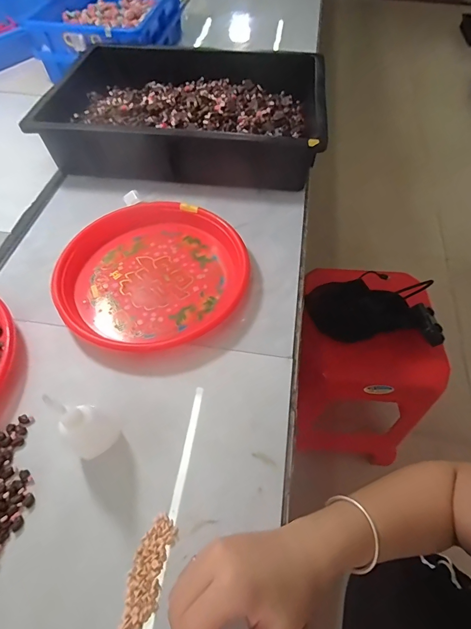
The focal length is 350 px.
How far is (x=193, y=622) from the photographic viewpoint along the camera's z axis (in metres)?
0.217

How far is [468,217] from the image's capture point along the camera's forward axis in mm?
1640

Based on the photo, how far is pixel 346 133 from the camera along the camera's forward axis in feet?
6.255

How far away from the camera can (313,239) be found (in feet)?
6.290

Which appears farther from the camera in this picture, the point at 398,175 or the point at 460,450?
the point at 398,175

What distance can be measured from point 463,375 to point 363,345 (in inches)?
27.20

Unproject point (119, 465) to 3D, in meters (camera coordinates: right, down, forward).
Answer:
(-0.112, 0.145, 0.333)

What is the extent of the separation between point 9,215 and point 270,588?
583 mm

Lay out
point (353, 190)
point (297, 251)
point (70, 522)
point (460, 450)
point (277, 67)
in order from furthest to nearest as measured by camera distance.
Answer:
point (353, 190), point (460, 450), point (277, 67), point (297, 251), point (70, 522)

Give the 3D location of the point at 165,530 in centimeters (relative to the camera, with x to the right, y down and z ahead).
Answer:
(-6.1, 18.6, 29.9)

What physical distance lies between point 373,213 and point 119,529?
1861 millimetres

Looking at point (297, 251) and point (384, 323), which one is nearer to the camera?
point (297, 251)

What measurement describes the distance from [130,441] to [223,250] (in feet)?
0.875

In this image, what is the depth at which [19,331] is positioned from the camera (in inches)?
15.96

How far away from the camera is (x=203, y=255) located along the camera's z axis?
47.8 cm

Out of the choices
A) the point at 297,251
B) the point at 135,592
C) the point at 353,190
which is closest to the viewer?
the point at 135,592

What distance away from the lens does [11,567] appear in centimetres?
28.7

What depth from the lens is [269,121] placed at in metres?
0.595

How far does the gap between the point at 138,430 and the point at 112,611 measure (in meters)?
0.140

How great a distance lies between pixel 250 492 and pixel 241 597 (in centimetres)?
10.2

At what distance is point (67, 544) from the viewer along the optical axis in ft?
0.976

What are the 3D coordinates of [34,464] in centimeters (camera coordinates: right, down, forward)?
(-19.1, 14.3, 32.9)

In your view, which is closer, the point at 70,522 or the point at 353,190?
the point at 70,522
